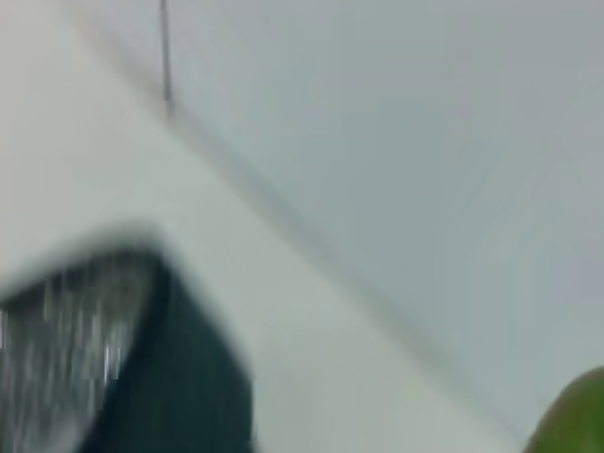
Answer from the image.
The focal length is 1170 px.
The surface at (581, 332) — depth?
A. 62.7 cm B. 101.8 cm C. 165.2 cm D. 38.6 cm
D

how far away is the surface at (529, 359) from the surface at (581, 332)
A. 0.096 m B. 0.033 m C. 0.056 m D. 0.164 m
B

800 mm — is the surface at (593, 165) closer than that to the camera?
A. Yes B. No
A

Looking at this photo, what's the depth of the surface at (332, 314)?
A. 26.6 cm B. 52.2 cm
B

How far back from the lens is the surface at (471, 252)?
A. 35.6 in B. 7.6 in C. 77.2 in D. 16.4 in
D

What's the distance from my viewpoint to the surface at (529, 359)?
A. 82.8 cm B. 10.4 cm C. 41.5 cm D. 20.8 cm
C

